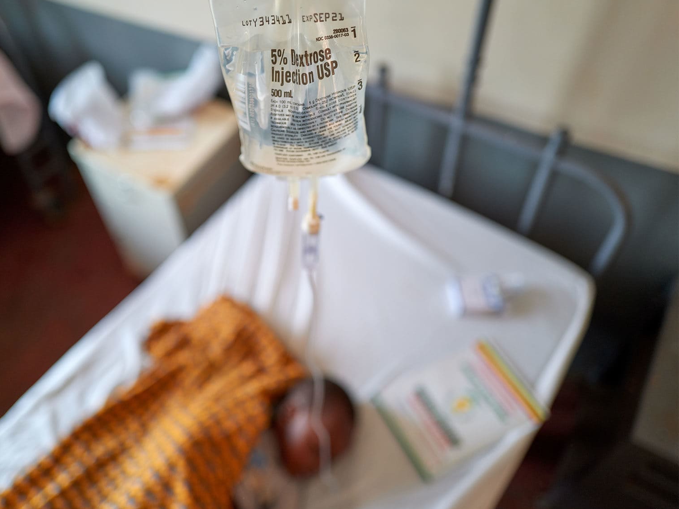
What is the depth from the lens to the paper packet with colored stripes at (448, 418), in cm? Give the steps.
Edges: (396, 442), (520, 375)
True size across the view ≈ 29.2 cm
Apparent size = √((520 − 396)² + (442 − 375)²) = 141 px
Focal length ≈ 500 px
Depth = focal length × true size ÷ apparent size = 500 × 29.2 ÷ 141 = 103.5 cm
